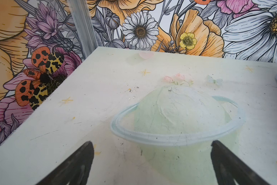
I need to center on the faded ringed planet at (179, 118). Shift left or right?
right

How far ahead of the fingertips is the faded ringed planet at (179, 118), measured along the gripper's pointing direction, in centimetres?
12.4 cm

